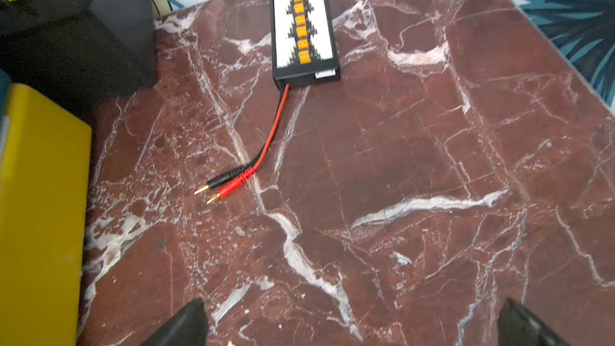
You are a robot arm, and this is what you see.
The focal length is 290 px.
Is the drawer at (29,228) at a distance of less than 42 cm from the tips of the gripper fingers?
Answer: Yes
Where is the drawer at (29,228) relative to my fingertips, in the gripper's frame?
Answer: Left: 22.7 cm; down: 5.3 cm; forward: 9.6 cm
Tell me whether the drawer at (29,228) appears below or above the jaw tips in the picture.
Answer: Above
